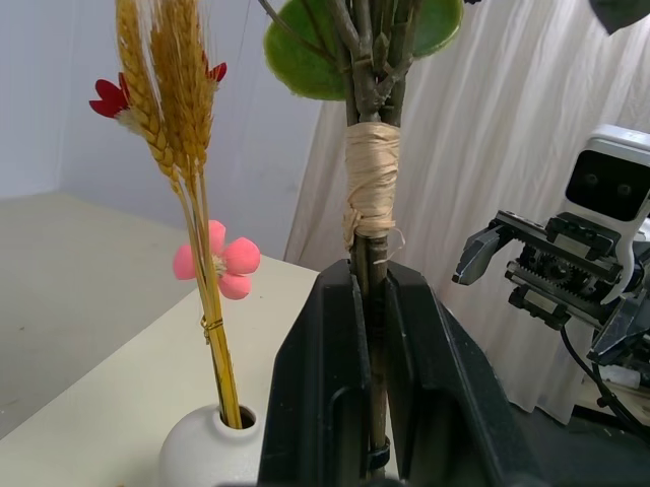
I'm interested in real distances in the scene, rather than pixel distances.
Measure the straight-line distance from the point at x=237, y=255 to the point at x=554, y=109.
Approximately 1302 mm
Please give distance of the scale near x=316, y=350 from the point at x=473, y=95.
Not in view
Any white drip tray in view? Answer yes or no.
No
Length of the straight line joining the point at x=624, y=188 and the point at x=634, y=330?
Approximately 85 mm
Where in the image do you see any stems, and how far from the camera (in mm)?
x=375, y=266, 85 mm
